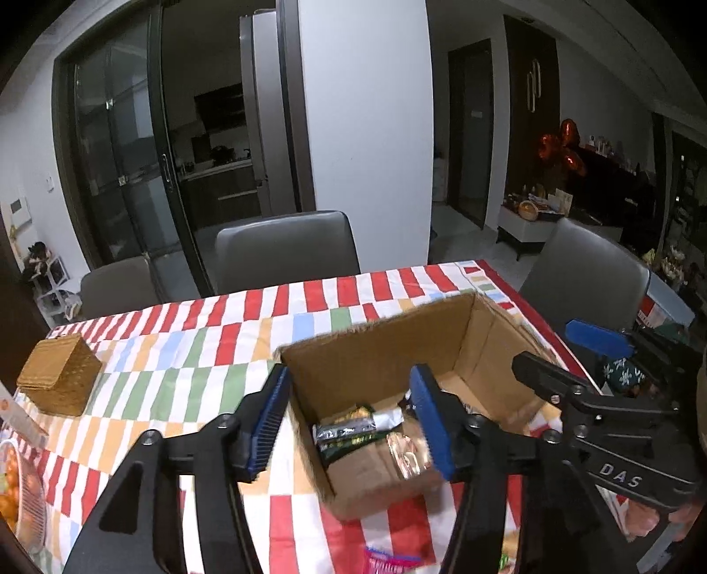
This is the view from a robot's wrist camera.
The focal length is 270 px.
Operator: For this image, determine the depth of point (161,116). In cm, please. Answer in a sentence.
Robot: The depth of point (161,116) is 87.3cm.
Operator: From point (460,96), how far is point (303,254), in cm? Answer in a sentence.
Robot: Going straight from point (460,96) to point (303,254) covers 320.2cm.
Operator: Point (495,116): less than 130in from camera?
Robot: yes
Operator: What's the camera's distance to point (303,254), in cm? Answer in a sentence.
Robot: The estimated depth of point (303,254) from the camera is 68.3cm.
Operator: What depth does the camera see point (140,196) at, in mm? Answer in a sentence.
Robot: Looking through the camera, point (140,196) is about 1115mm away.
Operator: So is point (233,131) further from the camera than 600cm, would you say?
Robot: no
